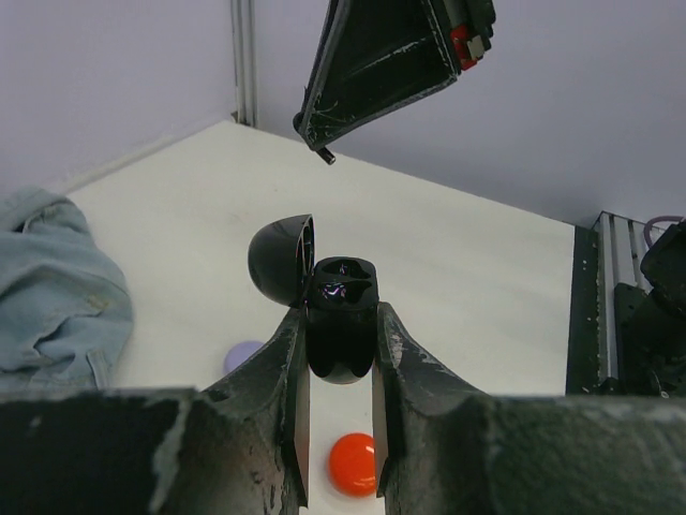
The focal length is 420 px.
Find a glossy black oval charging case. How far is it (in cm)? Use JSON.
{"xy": [337, 290], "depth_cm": 12.2}
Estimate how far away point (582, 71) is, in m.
0.626
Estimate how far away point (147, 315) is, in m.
0.444
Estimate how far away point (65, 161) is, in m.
0.593
